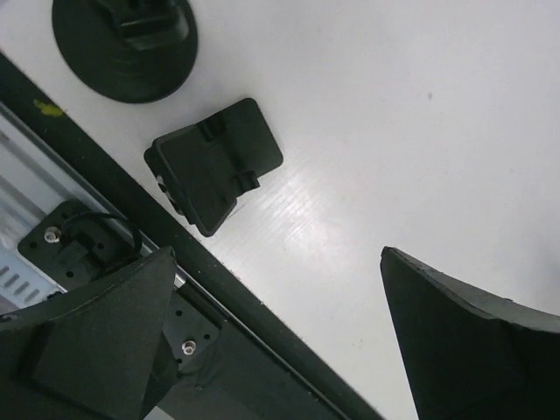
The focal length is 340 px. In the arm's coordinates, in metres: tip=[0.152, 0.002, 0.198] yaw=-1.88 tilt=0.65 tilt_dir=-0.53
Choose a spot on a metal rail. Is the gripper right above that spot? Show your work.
Metal rail: pixel (52, 201)
Going straight down, the gripper lands at: (251, 191)
Offset right in the image ≈ -0.180 m
Offset up in the image ≈ -0.010 m
Image right, in the arm's axes = (cos(yaw), sin(yaw)) = (cos(-1.88), sin(-1.88)) = (-0.304, -0.953)
Image up, in the arm's axes = (-sin(yaw), cos(yaw)) = (0.953, -0.304)
Move = offset right × image right + offset up × image up = -0.180 × (-0.304, -0.953) + (-0.010) × (0.953, -0.304) = (0.045, 0.175) m
Goal = tip + move = (0.152, 0.002) + (0.045, 0.175) = (0.197, 0.177) m
Distance to move = √(0.045² + 0.175²) = 0.181 m
Lined up (within 0.02 m)? 0.181 ≥ 0.02, so no
